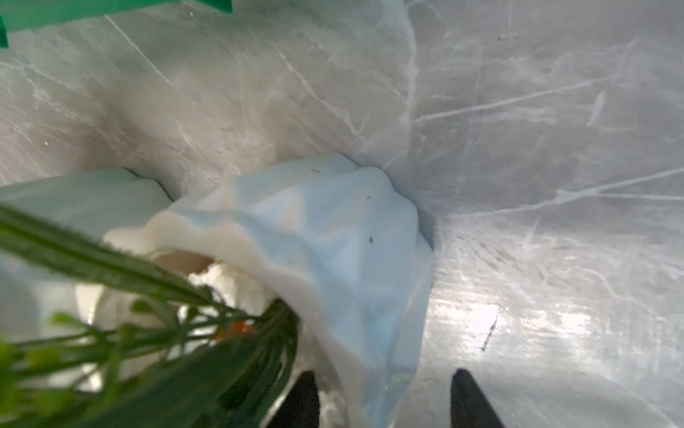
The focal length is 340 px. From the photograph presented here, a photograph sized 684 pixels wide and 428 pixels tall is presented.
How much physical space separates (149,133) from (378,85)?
118mm

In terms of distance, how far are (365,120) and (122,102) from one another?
4.90 inches

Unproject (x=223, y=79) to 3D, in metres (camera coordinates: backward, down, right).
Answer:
(-0.159, -0.056, -0.052)

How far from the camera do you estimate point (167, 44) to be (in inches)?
6.47

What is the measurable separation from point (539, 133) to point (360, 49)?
7.5 cm

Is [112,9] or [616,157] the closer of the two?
[616,157]

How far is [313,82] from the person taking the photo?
14.4 centimetres

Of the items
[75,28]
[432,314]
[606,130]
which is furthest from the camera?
[75,28]

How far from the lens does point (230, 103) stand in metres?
0.160

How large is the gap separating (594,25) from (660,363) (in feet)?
0.397

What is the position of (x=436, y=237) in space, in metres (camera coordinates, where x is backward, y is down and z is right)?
(-0.141, 0.009, 0.040)

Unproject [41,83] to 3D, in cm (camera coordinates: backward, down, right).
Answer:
(-19.7, -6.4, -15.5)

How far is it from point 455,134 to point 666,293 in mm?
96

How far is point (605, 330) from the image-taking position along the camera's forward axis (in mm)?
126

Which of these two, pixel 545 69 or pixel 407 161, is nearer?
pixel 545 69

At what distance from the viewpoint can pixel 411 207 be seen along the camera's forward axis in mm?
137

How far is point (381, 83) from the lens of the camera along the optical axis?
13.4 cm

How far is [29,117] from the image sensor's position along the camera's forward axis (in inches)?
8.11

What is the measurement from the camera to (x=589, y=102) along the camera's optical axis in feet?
0.358

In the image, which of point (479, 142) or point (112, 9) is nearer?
point (479, 142)

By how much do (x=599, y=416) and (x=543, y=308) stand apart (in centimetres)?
5.0

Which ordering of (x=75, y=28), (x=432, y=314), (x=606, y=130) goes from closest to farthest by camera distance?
(x=606, y=130) → (x=432, y=314) → (x=75, y=28)

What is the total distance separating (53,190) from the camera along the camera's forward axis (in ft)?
0.509
